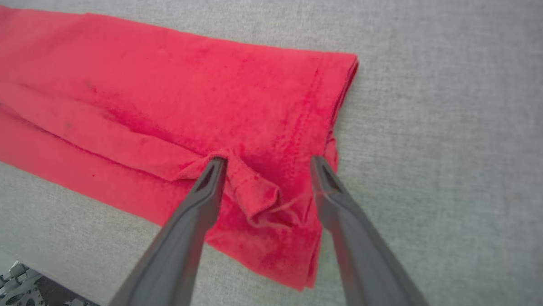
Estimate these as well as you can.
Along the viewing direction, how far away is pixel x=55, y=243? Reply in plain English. The z-distance from the camera to pixel x=55, y=243 is 0.161 m.
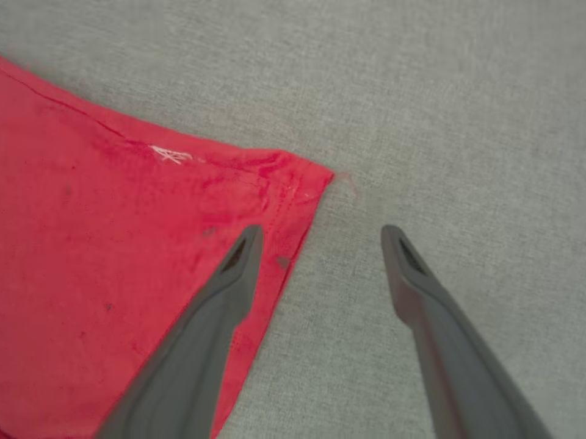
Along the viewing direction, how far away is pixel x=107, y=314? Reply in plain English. The z-distance from the camera to pixel x=107, y=314 is 0.154 m.
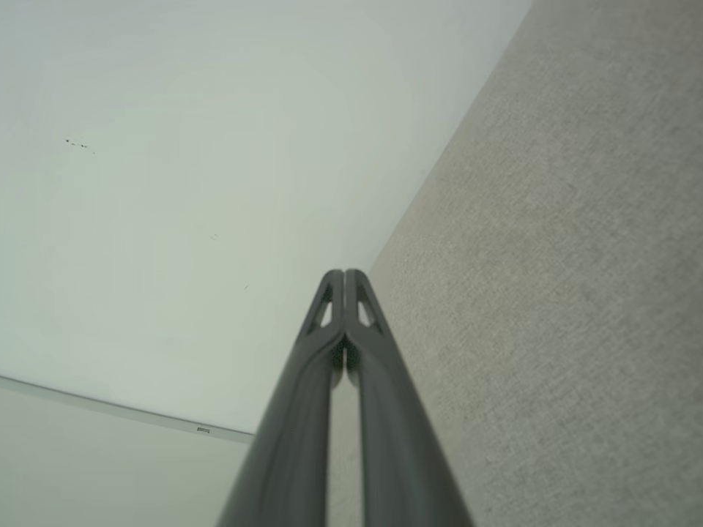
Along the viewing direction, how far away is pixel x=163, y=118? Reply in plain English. The z-distance from the camera to pixel x=163, y=118 is 0.553 m.
